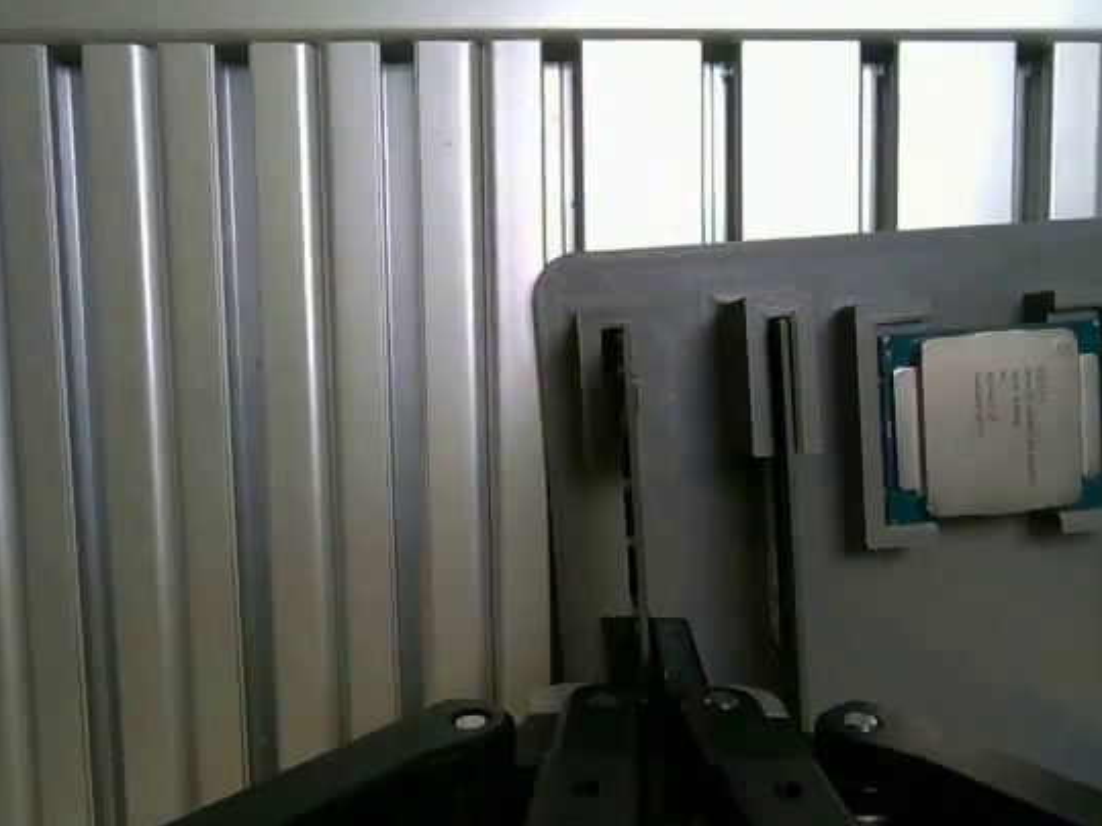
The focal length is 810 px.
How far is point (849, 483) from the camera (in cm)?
20.1
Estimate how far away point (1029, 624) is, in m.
0.204
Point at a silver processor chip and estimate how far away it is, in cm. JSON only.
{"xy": [1002, 411], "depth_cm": 18.6}
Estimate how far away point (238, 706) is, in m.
0.205
